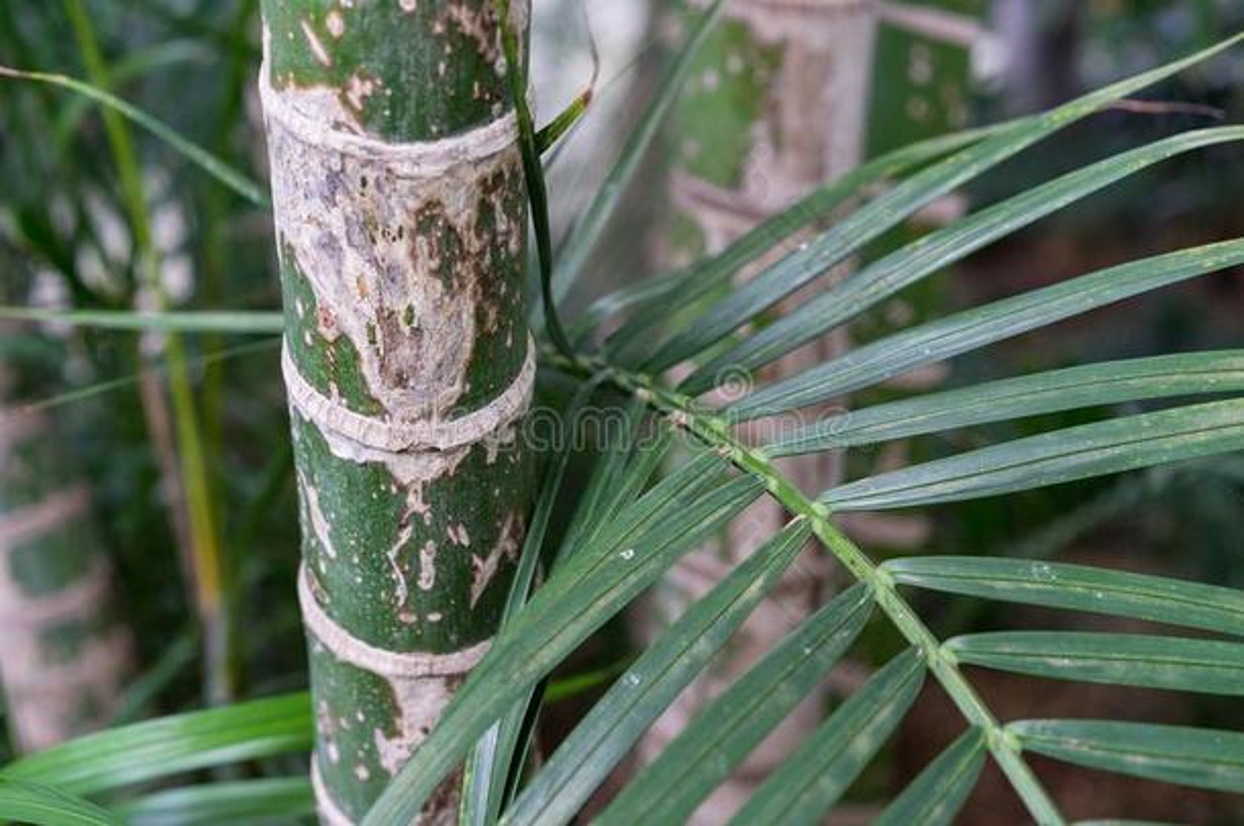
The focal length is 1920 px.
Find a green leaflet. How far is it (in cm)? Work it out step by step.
Position in the image: (761, 239)
Edge pixels: (586, 321), (1010, 125)
Size in pixels = √((1010 − 586)² + (321 − 125)²) = 467 px
True size ≈ 15.0 cm
Distance = focal length × true size ÷ size in pixels = 1920 × 15.0 ÷ 467 = 61.7 cm
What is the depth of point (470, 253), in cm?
50.0
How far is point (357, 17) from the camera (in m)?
0.467
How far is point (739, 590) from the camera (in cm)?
49.7
